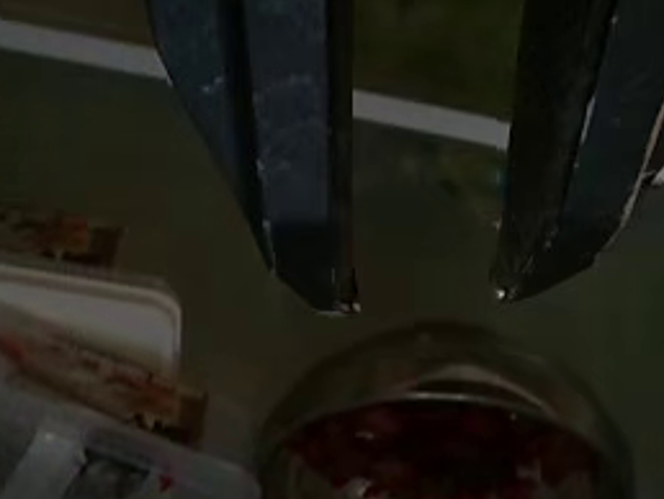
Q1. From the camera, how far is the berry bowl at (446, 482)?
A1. It's 49.2 centimeters away.

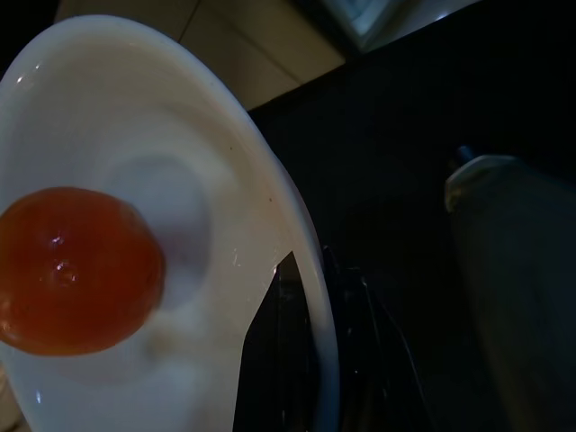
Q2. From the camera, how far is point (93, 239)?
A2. It's 11.7 centimeters away.

